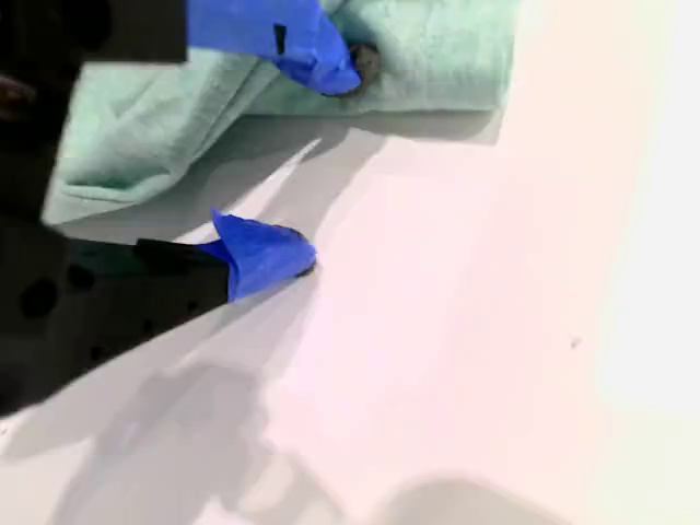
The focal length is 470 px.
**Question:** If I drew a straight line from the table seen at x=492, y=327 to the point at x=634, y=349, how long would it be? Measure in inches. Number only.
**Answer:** 1.4

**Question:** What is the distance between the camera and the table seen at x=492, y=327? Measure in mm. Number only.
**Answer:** 133

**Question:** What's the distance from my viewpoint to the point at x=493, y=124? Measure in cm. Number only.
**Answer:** 15.4

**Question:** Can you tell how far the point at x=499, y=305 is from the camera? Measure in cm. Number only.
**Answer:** 13.4

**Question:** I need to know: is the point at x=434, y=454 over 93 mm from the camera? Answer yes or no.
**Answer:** Yes.

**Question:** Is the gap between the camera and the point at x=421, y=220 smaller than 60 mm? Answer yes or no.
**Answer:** No.

